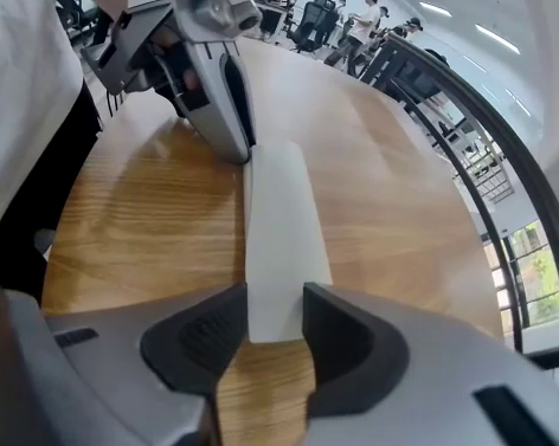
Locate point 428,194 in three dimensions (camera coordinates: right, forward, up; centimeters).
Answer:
(29.9, 29.8, 4.8)

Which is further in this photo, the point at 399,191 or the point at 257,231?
the point at 399,191

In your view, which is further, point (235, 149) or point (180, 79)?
point (235, 149)

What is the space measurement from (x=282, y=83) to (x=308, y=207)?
284mm

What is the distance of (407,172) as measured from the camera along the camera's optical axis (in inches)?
11.80

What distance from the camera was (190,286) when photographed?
0.117 meters

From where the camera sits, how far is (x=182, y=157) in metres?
0.150

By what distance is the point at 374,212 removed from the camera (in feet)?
0.697

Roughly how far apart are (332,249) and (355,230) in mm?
42

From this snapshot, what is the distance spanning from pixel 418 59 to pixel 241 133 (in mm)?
1048

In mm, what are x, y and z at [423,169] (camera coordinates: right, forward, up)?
(339, 342, 115)

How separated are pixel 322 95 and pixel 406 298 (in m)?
0.385

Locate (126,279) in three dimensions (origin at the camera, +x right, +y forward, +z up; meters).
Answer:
(-0.106, 0.101, -0.043)

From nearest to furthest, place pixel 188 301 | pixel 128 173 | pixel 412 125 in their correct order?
pixel 188 301 → pixel 128 173 → pixel 412 125

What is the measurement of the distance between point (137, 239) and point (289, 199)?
0.399ft

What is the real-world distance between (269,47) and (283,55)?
51 mm

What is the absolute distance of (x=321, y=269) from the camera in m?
0.126

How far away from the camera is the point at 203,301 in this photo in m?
0.076

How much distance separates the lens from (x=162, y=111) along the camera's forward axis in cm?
16.1

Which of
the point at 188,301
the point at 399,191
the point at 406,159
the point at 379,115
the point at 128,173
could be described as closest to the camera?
the point at 188,301

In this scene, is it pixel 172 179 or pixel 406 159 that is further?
pixel 406 159

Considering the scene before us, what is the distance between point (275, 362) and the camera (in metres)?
0.118

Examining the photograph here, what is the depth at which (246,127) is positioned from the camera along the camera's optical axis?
15.7 cm
